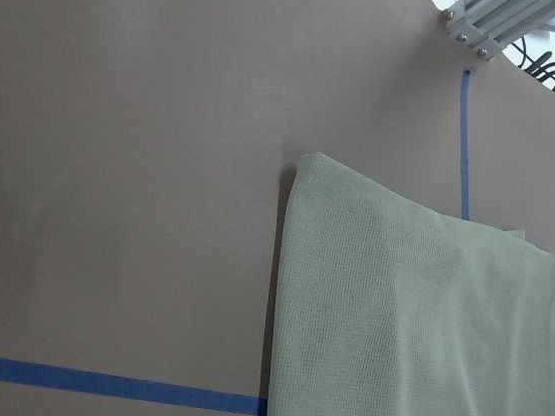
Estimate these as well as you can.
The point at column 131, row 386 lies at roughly 0.237 m from the camera.
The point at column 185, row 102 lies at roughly 0.302 m from the camera.
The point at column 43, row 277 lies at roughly 0.230 m from the camera.
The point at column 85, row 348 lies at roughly 0.231 m from the camera.
